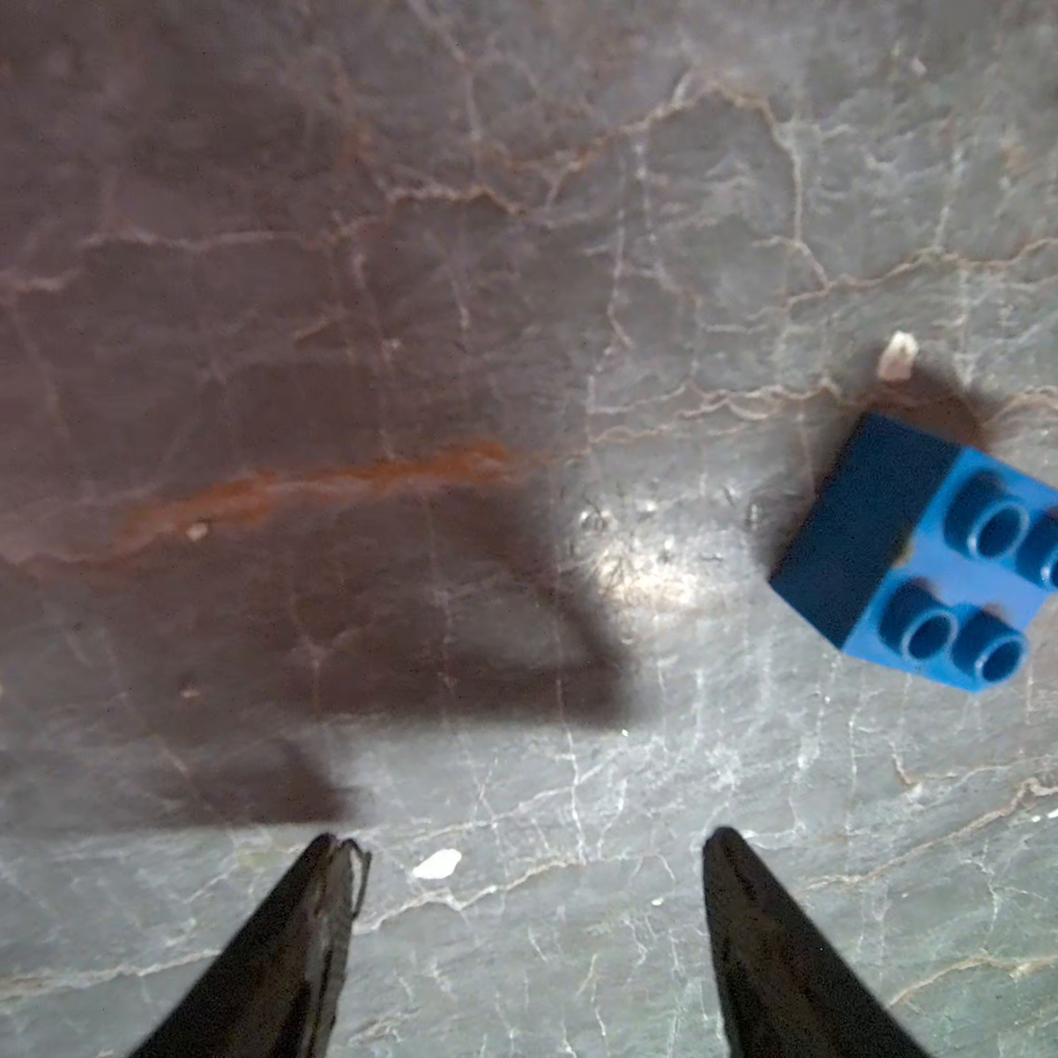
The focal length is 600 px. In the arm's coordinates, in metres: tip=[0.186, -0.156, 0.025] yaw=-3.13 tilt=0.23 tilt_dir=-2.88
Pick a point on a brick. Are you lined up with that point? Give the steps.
Brick: pixel (936, 549)
Going straight down, the gripper lands at: (507, 782)
Offset right in the picture ≈ 0.059 m
Offset up in the picture ≈ 0.047 m
Picture right, in the arm's axes = (cos(yaw), sin(yaw)) = (cos(-3.13), sin(-3.13)) = (-1.000, -0.012)
Picture up, in the arm's axes = (-sin(yaw), cos(yaw)) = (0.012, -1.000)
Move = offset right * picture right + offset up * picture up = 0.059 * (-1.000, -0.012) + 0.047 * (0.012, -1.000) = (-0.058, -0.048) m
Target = tip + move = (0.186, -0.156) + (-0.058, -0.048) = (0.128, -0.204) m
Distance to move = sqrt((-0.058)^2 + (-0.048)^2) = 0.075 m
Lined up (within 0.02 m)? 0.075 >= 0.02, so no
